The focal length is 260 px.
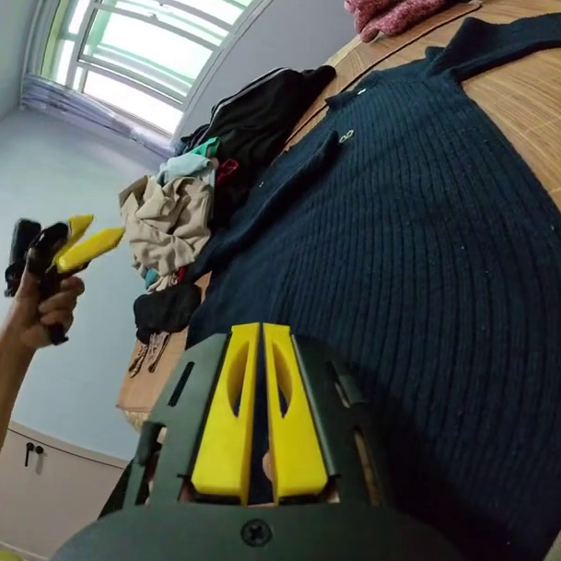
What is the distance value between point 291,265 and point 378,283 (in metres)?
0.17

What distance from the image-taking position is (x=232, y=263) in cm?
67.0

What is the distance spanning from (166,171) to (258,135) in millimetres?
418

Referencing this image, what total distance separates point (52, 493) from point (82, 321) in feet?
5.65

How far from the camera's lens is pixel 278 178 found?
2.482 ft

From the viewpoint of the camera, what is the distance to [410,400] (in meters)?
0.15

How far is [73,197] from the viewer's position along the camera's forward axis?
2.23 meters

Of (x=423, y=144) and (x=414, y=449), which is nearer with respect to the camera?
(x=414, y=449)

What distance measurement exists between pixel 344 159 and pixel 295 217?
147 millimetres

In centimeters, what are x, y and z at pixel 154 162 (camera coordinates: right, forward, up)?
(-160.2, 302.8, 163.3)

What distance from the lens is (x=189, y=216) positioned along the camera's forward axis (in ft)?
3.22

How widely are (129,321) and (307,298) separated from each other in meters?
2.68

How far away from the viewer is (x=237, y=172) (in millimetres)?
965

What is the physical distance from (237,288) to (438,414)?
45.5 centimetres

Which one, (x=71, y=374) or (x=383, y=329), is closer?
(x=383, y=329)

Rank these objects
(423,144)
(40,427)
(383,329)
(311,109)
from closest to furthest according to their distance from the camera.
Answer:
(383,329) < (423,144) < (311,109) < (40,427)

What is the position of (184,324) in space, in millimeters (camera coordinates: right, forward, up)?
(-328, 829, -143)

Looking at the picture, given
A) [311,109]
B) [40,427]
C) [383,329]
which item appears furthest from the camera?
[40,427]

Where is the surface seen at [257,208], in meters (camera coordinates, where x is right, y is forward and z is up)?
(-0.065, 0.759, 0.215)

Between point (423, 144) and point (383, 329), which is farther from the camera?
point (423, 144)

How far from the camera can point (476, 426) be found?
0.368 feet

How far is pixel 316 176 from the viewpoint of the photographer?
1.690 ft

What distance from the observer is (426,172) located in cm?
26.3
